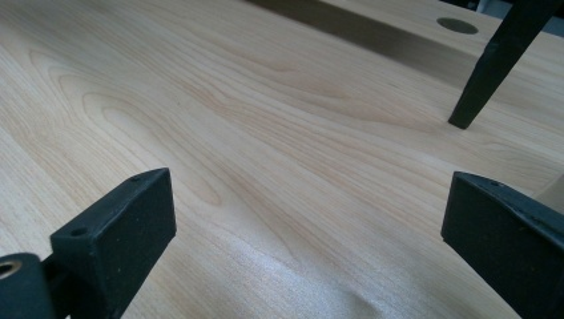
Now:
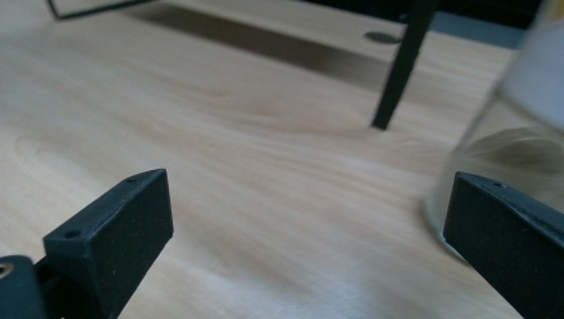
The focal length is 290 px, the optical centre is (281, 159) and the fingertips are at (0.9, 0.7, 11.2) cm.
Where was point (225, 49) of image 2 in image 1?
[289, 22]
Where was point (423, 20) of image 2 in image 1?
[535, 19]
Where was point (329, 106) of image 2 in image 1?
[401, 95]
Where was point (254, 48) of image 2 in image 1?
[319, 24]
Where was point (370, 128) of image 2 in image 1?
[448, 125]
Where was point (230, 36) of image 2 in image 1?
[295, 8]
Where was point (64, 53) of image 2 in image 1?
[129, 10]
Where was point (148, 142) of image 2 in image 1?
[209, 113]
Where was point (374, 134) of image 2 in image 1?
[453, 132]
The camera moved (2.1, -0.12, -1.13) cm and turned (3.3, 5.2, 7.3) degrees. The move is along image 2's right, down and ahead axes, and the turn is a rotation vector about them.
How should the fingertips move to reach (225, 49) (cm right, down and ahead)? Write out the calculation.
Same point in image 1: (289, 22)
Lens distortion: small
With the camera's turn undone = (289, 22) rotated by (-3.3, -5.2, -7.3) degrees = (247, 43)
Parallax in x = 247 − 225 = 22 px
Pixels from centre = 247 − 281 = -34 px
Depth = (focal length × move right − pixels from centre × move ahead) / parallax = (290 × 2.1 − (-34) × (-1.13)) / 22 = (609 − 38.42) / 22 = 570.58 / 22 = 25.9 cm
Right of the camera = (x − centre x) × depth / focal length = (225 − 281) × 25.9 / 290 = -5.0 cm
Down from the camera = (y − centre y) × depth / focal length = (49 − 159) × 25.9 / 290 = -9.8 cm
From the fingertips = (right, down, depth) − fingertips = (-5.0, -9.8, 25.9) − (0.9, 0.7, 11.2) = (-5.9, -10.5, 14.7) cm
Between the fingers? no
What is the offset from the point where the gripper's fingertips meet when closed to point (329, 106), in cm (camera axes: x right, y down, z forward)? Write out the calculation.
Same point in image 1: (401, 95)
Lens distortion: small
With the camera's turn undone = (401, 95) rotated by (-3.3, -5.2, -7.3) degrees = (362, 102)
Parallax in x = 362 − 329 = 33 px
Pixels from centre = 362 − 281 = 81 px
Depth = (focal length × move right − pixels from centre × move ahead) / parallax = (290 × 2.1 − 81 × (-1.13)) / 33 = (609 − (-91.53)) / 33 = 700.53 / 33 = 21.2 cm
Right of the camera = (x − centre x) × depth / focal length = (329 − 281) × 21.2 / 290 = 3.5 cm
Down from the camera = (y − centre y) × depth / focal length = (106 − 159) × 21.2 / 290 = -3.9 cm
From the fingertips = (right, down, depth) − fingertips = (3.5, -3.9, 21.2) − (0.9, 0.7, 11.2) = (2.6, -4.6, 10.0) cm
Between the fingers? no
